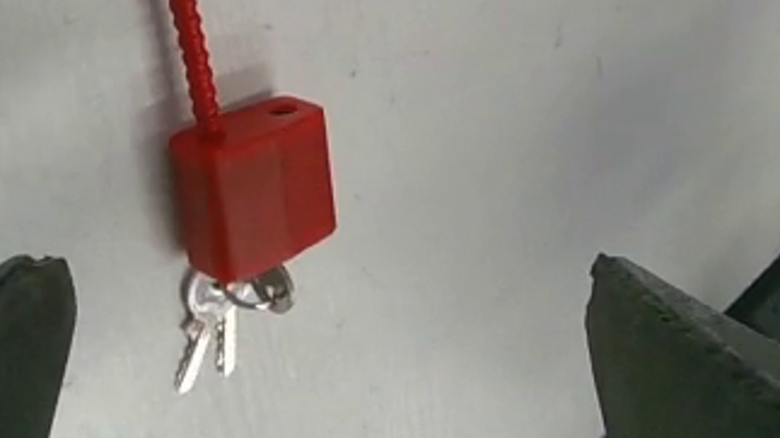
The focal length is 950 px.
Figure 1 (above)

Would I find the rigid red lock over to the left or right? Left.
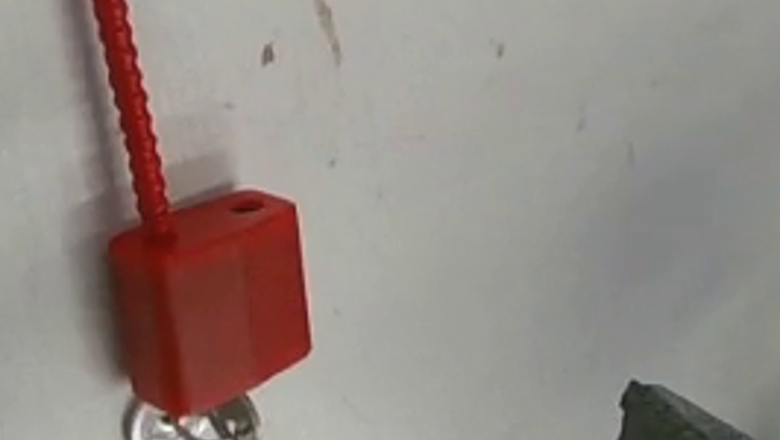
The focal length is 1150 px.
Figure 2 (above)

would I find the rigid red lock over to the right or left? Left.
